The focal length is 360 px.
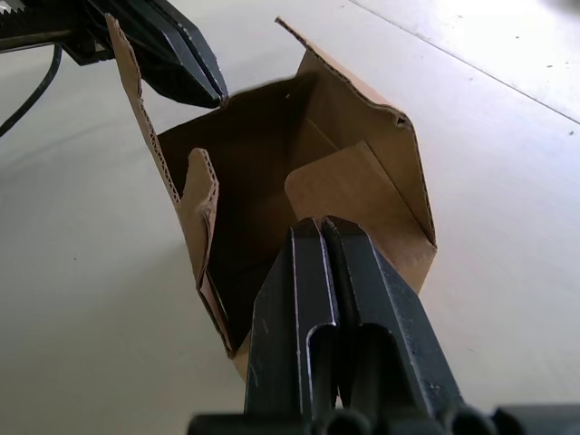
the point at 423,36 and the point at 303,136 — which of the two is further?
the point at 423,36

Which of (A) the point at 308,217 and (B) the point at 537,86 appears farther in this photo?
(B) the point at 537,86

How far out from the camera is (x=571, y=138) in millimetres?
207

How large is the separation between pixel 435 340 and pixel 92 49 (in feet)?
0.594

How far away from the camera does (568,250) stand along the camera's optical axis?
0.526 ft

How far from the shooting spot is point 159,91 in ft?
0.495

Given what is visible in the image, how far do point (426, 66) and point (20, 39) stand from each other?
0.257 meters

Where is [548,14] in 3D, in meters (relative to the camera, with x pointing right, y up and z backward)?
(0.224, 0.173, -0.304)

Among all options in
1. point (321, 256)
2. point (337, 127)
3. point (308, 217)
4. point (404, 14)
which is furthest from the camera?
point (404, 14)

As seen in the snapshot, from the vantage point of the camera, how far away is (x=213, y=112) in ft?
0.510

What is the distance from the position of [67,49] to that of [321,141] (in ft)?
0.402

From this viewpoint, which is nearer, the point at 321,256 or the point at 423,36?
the point at 321,256

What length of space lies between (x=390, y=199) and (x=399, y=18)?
0.294 metres

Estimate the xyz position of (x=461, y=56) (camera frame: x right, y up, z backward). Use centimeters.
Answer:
(13.6, 12.4, -27.8)

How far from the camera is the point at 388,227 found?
11.1 centimetres

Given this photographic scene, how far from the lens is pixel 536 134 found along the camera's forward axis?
8.38 inches

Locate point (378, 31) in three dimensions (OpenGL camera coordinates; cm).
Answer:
(8.1, 16.6, -32.2)

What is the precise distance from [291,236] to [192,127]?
98mm

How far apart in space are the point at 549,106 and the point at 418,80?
0.286 ft

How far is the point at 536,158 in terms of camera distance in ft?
0.657

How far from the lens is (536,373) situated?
0.131 m

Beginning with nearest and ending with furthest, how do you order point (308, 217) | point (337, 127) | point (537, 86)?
point (308, 217)
point (337, 127)
point (537, 86)

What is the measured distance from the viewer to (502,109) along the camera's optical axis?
232 mm
